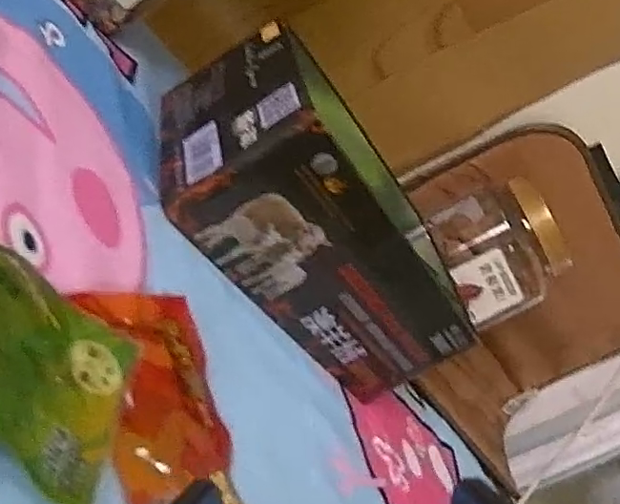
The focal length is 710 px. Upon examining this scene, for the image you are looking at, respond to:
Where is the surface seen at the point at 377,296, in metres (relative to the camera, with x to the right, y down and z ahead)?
(0.035, 0.023, 0.368)

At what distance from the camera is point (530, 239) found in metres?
0.539

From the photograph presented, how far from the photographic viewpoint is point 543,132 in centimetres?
58.2

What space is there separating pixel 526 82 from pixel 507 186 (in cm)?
8.9

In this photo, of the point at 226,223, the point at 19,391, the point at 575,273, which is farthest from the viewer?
the point at 575,273

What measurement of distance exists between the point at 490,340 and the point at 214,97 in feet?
1.592

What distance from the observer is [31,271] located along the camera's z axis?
194mm

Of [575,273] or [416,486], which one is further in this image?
[575,273]

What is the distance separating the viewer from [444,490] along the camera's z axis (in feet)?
1.597

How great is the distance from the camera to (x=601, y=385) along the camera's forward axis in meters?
0.801

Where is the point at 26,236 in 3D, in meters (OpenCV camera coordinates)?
(-0.090, -0.006, 0.214)

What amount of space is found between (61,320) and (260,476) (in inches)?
4.56

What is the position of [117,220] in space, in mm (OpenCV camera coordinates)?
(-75, -13, 273)

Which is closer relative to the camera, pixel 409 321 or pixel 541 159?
pixel 409 321

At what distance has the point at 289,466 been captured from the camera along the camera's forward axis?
297 millimetres

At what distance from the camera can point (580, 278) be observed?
0.690 metres

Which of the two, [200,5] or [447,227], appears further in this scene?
[447,227]

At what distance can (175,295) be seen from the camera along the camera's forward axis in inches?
11.20

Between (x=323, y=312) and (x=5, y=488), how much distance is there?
23.0cm

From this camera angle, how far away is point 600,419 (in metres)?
0.778

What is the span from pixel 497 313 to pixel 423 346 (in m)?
0.178

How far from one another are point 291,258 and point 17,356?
184mm

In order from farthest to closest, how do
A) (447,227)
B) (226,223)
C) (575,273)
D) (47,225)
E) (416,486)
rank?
1. (575,273)
2. (447,227)
3. (416,486)
4. (226,223)
5. (47,225)
